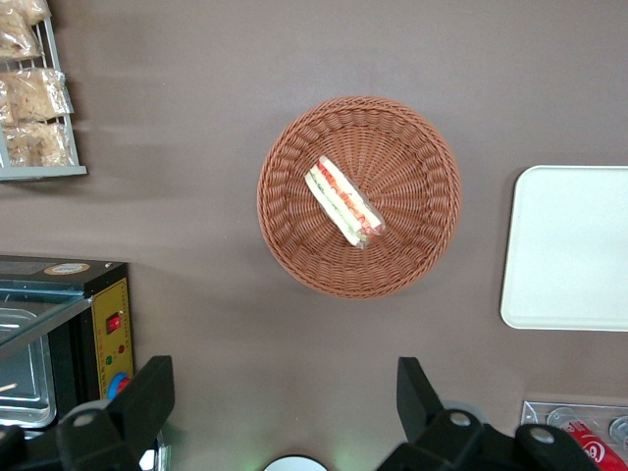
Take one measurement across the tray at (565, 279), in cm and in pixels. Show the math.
Physical size ≈ 26.7 cm
Edges: (564, 166), (564, 329)
Size in the image = 329 − 166 = 163 px
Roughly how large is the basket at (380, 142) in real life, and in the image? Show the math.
Physical size ≈ 29.0 cm
Edges: (257, 197), (460, 197)
Size in the image = 460 − 257 = 203 px
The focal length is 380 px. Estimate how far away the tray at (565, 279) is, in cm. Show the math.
Distance = focal length × physical size / size in the image = 380 × 26.7 / 163 = 62.2 cm
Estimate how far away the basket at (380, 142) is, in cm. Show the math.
Distance = focal length × physical size / size in the image = 380 × 29.0 / 203 = 54.3 cm
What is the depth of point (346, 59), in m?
0.559
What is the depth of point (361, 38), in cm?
55.2
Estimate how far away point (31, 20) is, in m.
0.548
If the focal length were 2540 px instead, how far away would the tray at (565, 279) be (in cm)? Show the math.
Distance = focal length × physical size / size in the image = 2540 × 26.7 / 163 = 416.1 cm
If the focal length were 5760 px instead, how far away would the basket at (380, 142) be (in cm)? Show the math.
Distance = focal length × physical size / size in the image = 5760 × 29.0 / 203 = 822.9 cm
